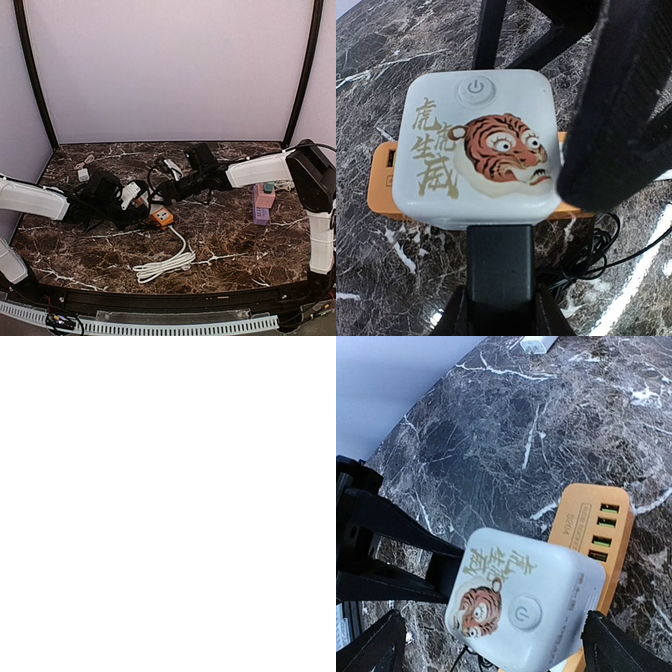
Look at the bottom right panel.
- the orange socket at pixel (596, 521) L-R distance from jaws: 2.5 in to the right.
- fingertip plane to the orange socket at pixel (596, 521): 2.4 in.
